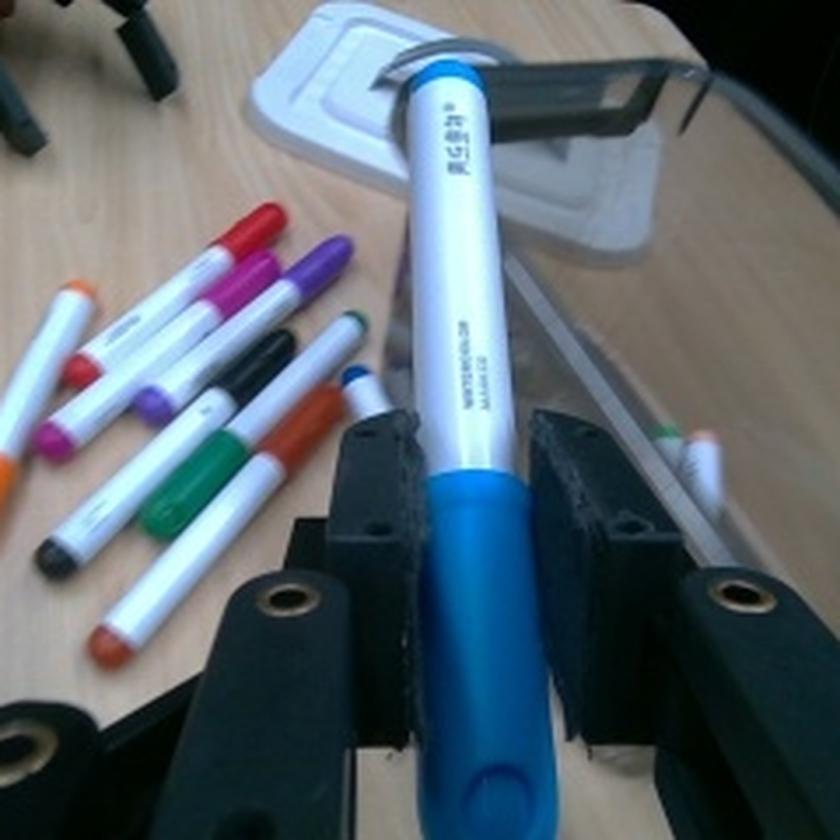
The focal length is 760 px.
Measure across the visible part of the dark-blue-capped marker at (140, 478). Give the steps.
True span ≈ 13.0 cm
Endpoints: (45, 573), (288, 331)
Apparent span = sqrt((288 - 45)^2 + (573 - 331)^2) = 343 px
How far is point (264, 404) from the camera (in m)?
0.294
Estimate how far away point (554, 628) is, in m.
0.089
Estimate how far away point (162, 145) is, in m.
0.393
